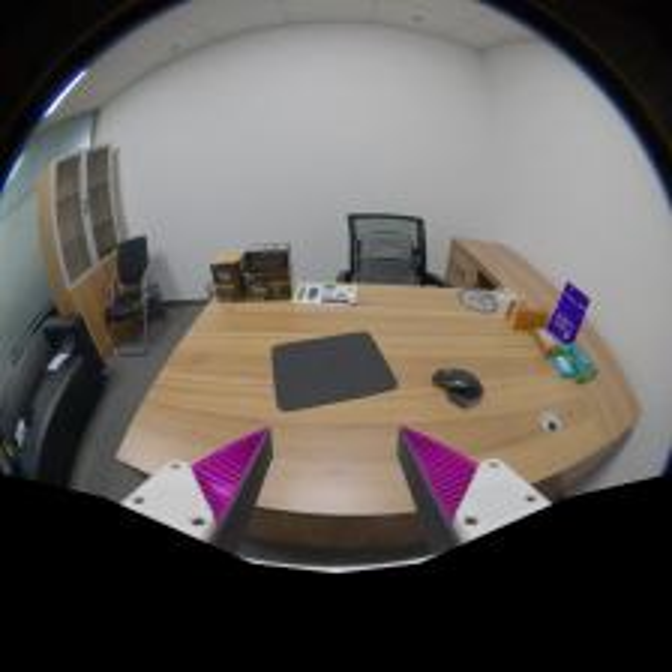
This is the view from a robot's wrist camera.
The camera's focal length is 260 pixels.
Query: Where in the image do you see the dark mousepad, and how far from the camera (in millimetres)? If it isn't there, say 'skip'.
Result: x=334, y=370, 583 mm
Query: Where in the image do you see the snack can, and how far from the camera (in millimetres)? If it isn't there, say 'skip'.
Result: skip
